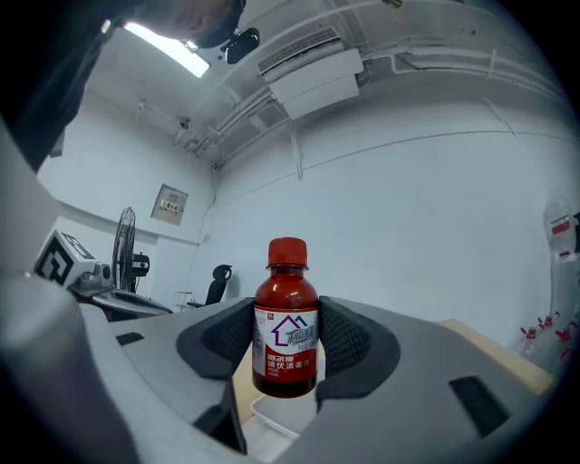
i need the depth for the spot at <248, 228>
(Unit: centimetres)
around 155.4 centimetres

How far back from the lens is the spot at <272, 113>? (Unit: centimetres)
around 171.9 centimetres

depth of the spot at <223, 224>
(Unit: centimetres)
around 187.1 centimetres

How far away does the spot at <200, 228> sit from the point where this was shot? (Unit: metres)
around 2.039 metres

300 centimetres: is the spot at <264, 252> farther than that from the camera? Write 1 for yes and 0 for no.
0

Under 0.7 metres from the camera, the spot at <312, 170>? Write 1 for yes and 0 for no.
0

